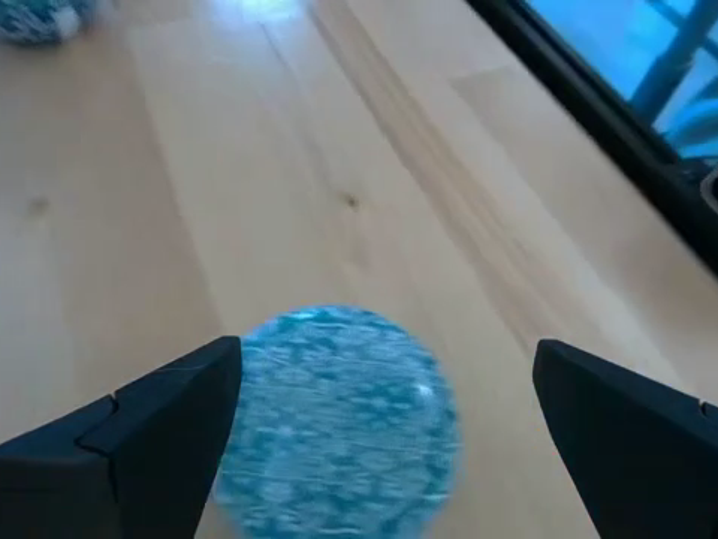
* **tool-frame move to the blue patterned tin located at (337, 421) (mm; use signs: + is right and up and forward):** (-11, -14, -4)
